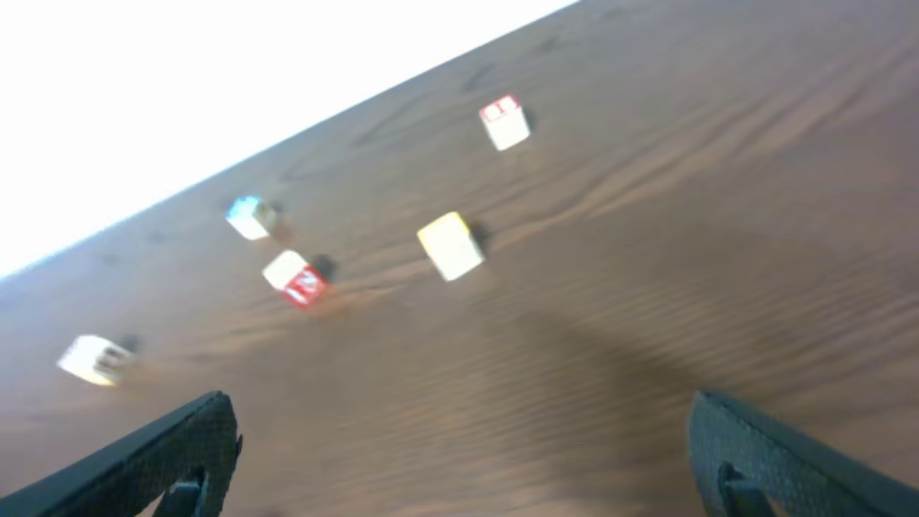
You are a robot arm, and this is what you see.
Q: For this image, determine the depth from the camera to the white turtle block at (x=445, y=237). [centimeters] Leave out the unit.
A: 32.1
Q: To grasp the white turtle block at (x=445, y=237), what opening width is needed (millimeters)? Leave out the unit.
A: 31
